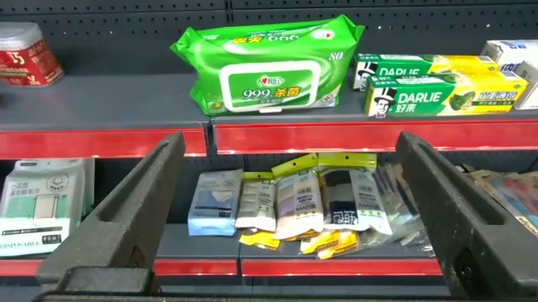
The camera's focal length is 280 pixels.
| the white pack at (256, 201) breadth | 3.5 in |
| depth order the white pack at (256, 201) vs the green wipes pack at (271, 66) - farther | The white pack |
